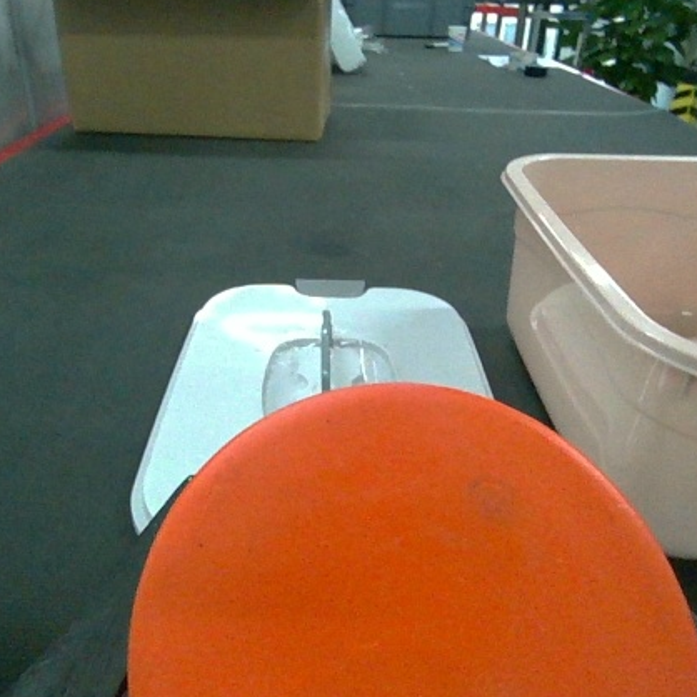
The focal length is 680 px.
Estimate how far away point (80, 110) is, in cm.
121.8
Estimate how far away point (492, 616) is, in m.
0.062
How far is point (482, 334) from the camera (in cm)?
59.6
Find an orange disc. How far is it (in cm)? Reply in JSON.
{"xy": [422, 581], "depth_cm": 6.3}
